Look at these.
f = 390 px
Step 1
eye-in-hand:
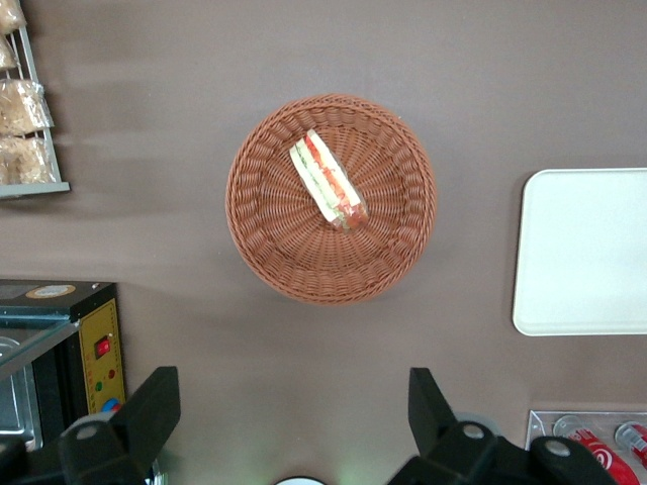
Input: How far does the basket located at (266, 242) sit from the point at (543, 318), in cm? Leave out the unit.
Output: 46.0
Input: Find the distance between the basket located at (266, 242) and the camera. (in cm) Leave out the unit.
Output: 59.2
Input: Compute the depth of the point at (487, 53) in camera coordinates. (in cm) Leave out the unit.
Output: 55.3
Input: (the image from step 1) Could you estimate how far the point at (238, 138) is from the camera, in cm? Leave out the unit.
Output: 58.2
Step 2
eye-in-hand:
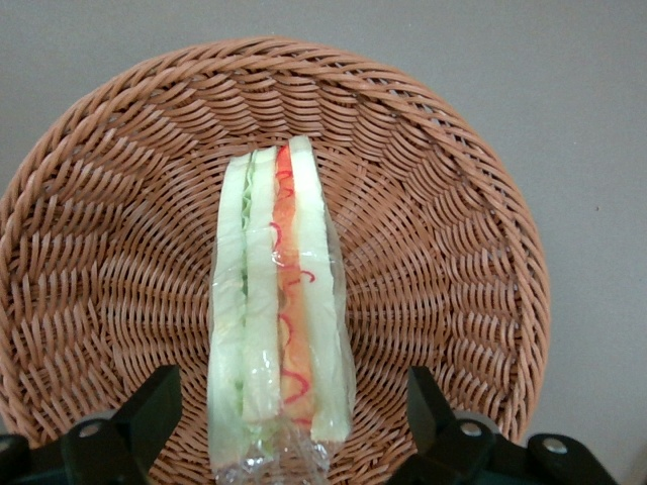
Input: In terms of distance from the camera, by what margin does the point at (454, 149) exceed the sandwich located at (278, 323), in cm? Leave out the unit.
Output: 4.2
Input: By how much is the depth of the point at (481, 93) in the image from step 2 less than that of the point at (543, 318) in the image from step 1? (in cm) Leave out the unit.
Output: 39.1
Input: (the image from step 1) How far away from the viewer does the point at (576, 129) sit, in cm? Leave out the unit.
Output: 57.2
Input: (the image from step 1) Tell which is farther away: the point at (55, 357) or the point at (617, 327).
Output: point at (617, 327)
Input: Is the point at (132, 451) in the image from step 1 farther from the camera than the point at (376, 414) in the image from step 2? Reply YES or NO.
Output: NO.
